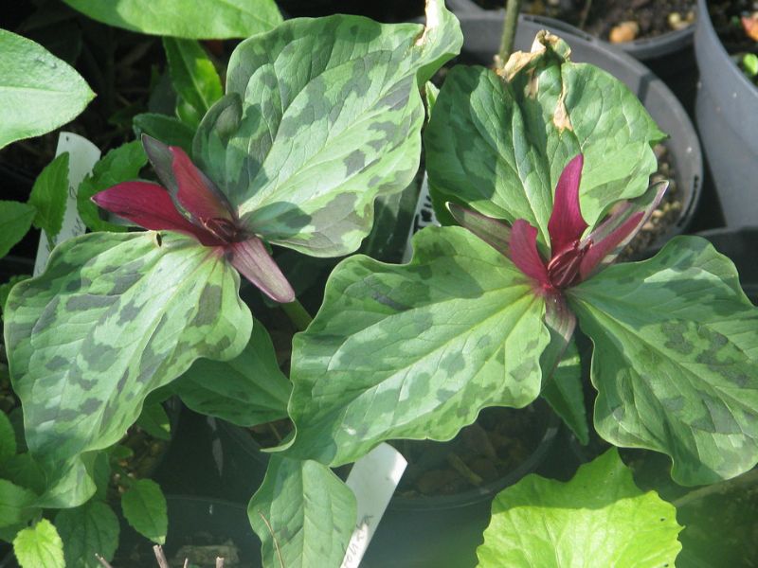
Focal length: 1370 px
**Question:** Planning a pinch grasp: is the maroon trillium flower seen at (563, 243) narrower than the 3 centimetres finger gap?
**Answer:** no

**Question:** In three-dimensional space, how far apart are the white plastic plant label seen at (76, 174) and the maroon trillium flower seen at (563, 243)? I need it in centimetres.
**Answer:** 25.2

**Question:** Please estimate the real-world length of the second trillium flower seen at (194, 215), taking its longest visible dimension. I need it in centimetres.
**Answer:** 7.8

